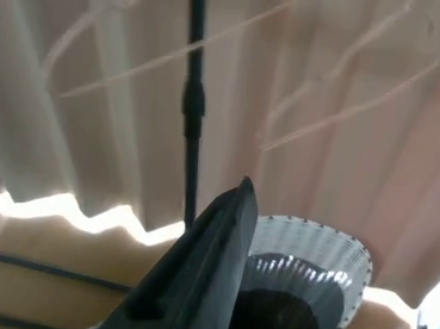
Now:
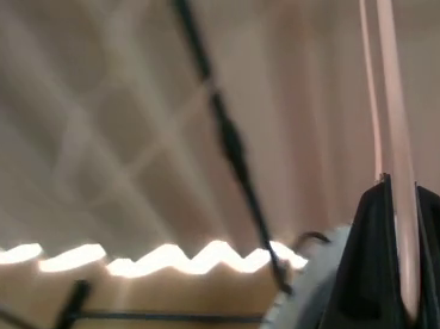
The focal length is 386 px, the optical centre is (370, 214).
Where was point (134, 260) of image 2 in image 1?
[21, 199]
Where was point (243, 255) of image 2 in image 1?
[149, 227]
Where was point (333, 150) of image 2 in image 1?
[273, 149]
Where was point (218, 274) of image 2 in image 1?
[112, 238]
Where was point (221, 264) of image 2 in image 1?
[119, 228]
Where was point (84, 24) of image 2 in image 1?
out of view
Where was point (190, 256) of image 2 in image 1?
[89, 213]
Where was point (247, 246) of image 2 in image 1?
[158, 218]
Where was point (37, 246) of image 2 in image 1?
out of view
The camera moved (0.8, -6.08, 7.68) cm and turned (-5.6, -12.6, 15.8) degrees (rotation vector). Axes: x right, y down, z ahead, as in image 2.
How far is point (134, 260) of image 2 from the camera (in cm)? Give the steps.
Same point in image 1: (21, 199)
Lens distortion: too large to triangulate
Depth by eye ≈ 116.6 cm
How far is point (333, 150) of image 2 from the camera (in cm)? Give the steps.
Same point in image 1: (273, 149)
Lens distortion: small
With the camera's turn undone = (273, 149) rotated by (5.6, 12.6, -15.8) degrees = (339, 130)
Disparity in y = 130 - 150 = -20 px
Pixels from centre = 130 - 214 = -84 px
Depth = (focal length · move down - pixels from centre · move ahead) / disparity = (386 · (-6.08) - (-84) · 7.68) / (-20) = (-2346.88 - (-645.12)) / (-20) = -1701.76 / (-20) = 85.1 cm
